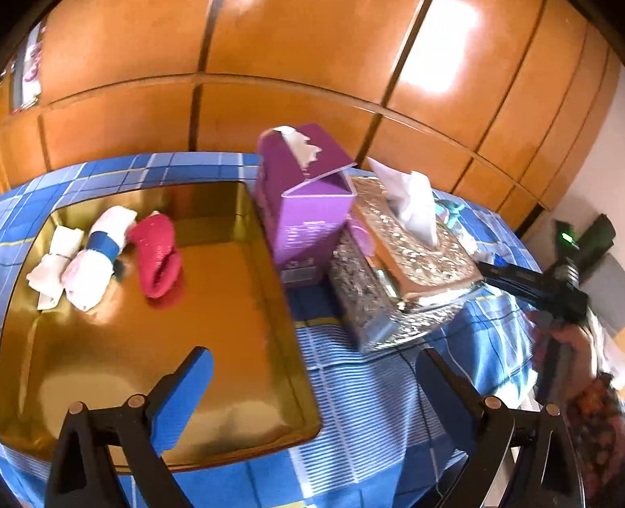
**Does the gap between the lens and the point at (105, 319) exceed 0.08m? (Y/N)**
Y

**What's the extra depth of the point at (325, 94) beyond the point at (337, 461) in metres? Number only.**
0.291

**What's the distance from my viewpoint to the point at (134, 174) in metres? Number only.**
0.336

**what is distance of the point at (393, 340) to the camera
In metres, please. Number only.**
0.205

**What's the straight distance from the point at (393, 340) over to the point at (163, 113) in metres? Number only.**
0.535

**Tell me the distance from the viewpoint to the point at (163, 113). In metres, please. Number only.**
0.363

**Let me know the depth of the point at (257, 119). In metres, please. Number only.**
0.442

